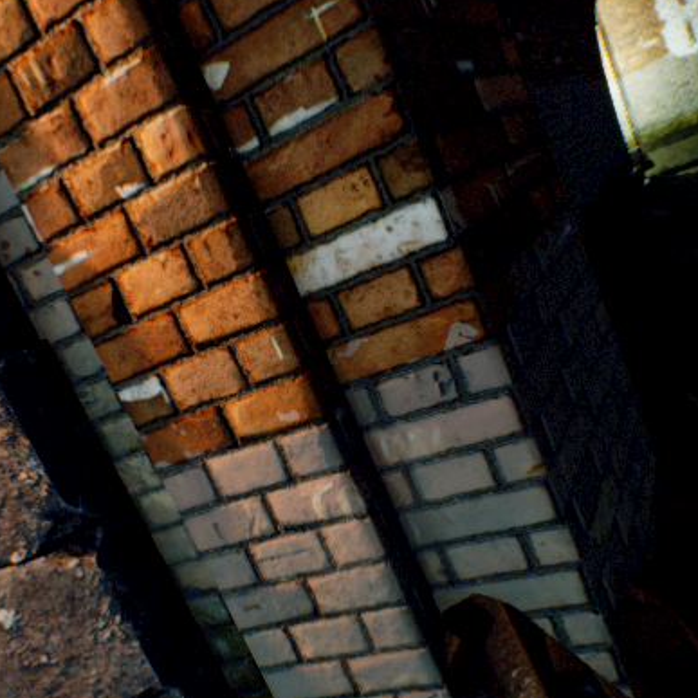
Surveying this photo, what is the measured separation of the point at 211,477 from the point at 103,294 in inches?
15.2

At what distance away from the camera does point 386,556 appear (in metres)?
1.05

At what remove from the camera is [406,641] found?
1.08 m

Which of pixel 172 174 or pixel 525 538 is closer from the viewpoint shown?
pixel 172 174

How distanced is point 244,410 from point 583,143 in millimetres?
6718

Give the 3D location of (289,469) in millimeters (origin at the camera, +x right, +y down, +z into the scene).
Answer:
(-110, 215, 1024)

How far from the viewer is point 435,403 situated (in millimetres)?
1098

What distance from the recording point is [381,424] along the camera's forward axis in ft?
3.73

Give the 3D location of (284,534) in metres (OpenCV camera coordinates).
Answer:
(-0.12, 0.34, 1.07)

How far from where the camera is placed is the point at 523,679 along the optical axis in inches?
45.1

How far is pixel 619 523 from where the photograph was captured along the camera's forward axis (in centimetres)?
140

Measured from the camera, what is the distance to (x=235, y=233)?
3.00 feet

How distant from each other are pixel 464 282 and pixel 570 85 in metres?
6.81

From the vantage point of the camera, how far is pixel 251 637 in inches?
45.5

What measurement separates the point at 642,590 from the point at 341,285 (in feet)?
3.20

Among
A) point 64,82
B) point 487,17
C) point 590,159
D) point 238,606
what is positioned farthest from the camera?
point 590,159

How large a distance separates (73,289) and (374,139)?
0.59 m

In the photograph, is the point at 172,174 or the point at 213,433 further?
the point at 213,433

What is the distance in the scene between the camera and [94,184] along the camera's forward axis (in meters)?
0.94

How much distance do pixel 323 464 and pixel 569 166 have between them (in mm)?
5446

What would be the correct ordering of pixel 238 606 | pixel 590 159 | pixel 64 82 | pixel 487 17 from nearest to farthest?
pixel 64 82
pixel 238 606
pixel 487 17
pixel 590 159

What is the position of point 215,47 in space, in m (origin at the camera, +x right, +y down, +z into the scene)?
(-0.23, -0.52, 0.99)

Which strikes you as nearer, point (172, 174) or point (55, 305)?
point (172, 174)
